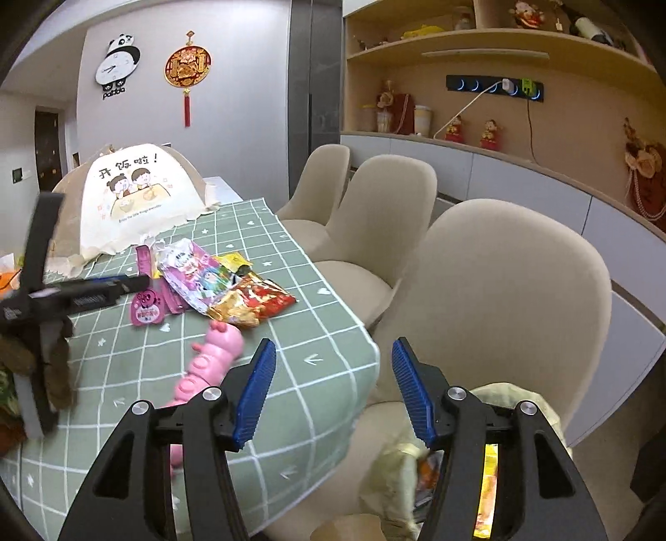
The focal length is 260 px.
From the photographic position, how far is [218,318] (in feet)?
0.800

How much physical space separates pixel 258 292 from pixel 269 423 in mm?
145

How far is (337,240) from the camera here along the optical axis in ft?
3.492

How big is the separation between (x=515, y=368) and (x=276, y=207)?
2.169 m

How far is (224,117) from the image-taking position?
157.2 centimetres

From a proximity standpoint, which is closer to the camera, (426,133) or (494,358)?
(494,358)

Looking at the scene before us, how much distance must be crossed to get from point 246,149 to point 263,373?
213.5cm

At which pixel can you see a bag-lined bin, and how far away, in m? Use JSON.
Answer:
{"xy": [391, 466], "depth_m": 0.197}

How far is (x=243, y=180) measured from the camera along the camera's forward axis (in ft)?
6.315

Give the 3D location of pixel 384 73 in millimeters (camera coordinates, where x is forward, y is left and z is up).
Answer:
(1127, -305, 1222)

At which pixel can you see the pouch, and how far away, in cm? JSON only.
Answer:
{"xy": [146, 310], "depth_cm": 24.4}

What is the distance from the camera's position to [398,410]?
501 millimetres

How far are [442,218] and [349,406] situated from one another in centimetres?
33.2

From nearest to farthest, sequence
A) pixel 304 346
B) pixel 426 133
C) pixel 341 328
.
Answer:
pixel 304 346, pixel 341 328, pixel 426 133

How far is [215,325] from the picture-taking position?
0.206m

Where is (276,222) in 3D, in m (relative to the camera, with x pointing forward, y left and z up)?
(0.525, 0.119, 0.123)

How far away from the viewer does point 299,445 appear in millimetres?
164

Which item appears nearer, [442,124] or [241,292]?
[241,292]

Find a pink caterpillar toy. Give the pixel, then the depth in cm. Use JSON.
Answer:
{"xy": [208, 366], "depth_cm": 18.3}

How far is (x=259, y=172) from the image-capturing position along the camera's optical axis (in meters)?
1.954
